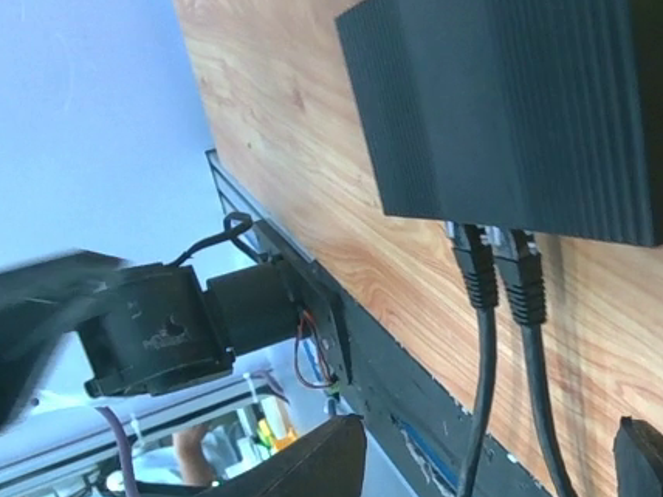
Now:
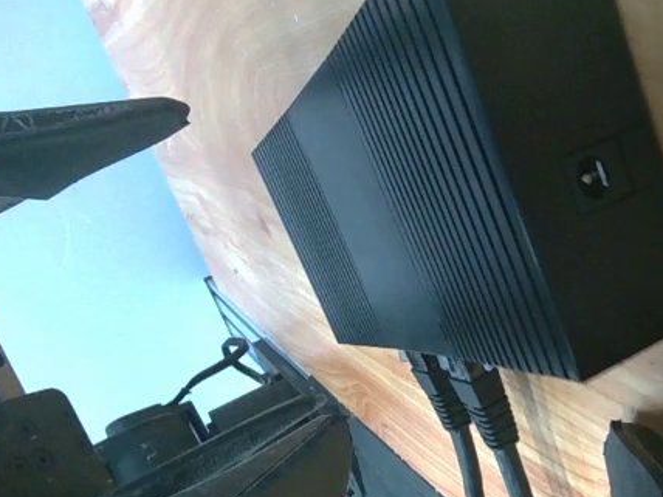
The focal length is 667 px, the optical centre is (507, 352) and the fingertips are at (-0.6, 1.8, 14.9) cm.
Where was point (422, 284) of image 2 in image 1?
[508, 159]
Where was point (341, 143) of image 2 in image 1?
[450, 16]
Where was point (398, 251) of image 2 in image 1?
[490, 128]
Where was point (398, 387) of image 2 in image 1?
[417, 273]
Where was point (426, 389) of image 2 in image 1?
[464, 268]
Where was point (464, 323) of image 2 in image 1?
[547, 195]
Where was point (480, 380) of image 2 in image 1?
[525, 260]
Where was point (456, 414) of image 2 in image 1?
[487, 294]
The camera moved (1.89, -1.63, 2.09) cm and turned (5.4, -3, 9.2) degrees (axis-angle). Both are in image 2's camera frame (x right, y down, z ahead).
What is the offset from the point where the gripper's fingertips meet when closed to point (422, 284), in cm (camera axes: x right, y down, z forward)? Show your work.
Same point in image 1: (508, 159)
Lens distortion: small
Corrected for the turn = (508, 159) rotated by (-5.4, 3, -9.2) degrees = (517, 225)
Shift in x = 517 - 422 = 95 px
Pixels from centre = 517 - 507 = 10 px
Depth = (focal length * move right - pixels from centre * move ahead) / shift = (667 * 1.89 - 10 * 2.09) / 95 = (1260.63 - 20.9) / 95 = 1239.73 / 95 = 13.0 cm
Right of the camera = (x - centre x) * depth / focal length = (422 - 507) * 13.0 / 667 = -1.7 cm
Down from the camera = (y - centre y) * depth / focal length = (284 - 352) * 13.0 / 667 = -1.3 cm
From the fingertips = (right, down, depth) - fingertips = (-1.7, -1.3, 13.0) - (-0.6, 1.8, 14.9) = (-1.1, -3.1, -1.9) cm
Between the fingers? no
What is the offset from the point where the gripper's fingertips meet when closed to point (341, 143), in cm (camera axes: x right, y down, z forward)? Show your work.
Same point in image 1: (450, 16)
Lens distortion: small
Corrected for the turn = (450, 16) rotated by (-5.4, 3, -9.2) degrees = (441, 103)
Shift in x = 441 - 341 = 100 px
Pixels from centre = 441 - 507 = -66 px
Depth = (focal length * move right - pixels from centre * move ahead) / shift = (667 * 1.89 - (-66) * 2.09) / 100 = (1260.63 - (-137.94)) / 100 = 1398.57 / 100 = 14.0 cm
Right of the camera = (x - centre x) * depth / focal length = (341 - 507) * 14.0 / 667 = -3.5 cm
Down from the camera = (y - centre y) * depth / focal length = (143 - 352) * 14.0 / 667 = -4.4 cm
From the fingertips = (right, down, depth) - fingertips = (-3.5, -4.4, 14.0) - (-0.6, 1.8, 14.9) = (-2.9, -6.2, -0.9) cm
Between the fingers? no
